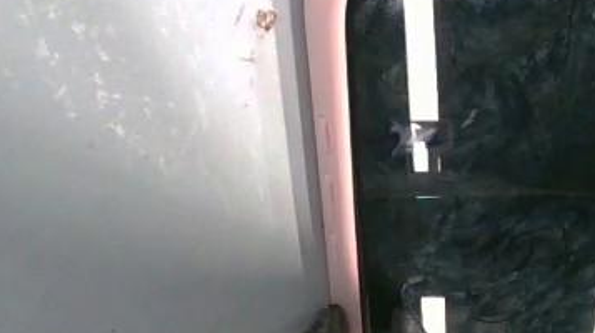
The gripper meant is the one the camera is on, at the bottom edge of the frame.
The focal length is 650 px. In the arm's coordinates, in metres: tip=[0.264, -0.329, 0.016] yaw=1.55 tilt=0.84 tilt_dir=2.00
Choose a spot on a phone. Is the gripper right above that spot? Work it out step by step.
Phone: at (489, 34)
Spot straight below the gripper: (362, 323)
Error right in the picture ≈ 0.019 m
Error up in the picture ≈ 0.064 m
Picture right, in the arm's axes = (cos(yaw), sin(yaw)) = (cos(1.55), sin(1.55)) = (0.021, 1.000)
Picture up, in the arm's axes = (-sin(yaw), cos(yaw)) = (-1.000, 0.021)
Move = error right × picture right + error up × picture up = 0.019 × (0.021, 1.000) + 0.064 × (-1.000, 0.021) = (-0.064, 0.020) m
Target = tip + move = (0.264, -0.329) + (-0.064, 0.020) = (0.200, -0.309) m
Distance to move = √((-0.064)² + 0.020²) = 0.067 m
Lined up (within 0.02 m)? 0.067 ≥ 0.02, so no
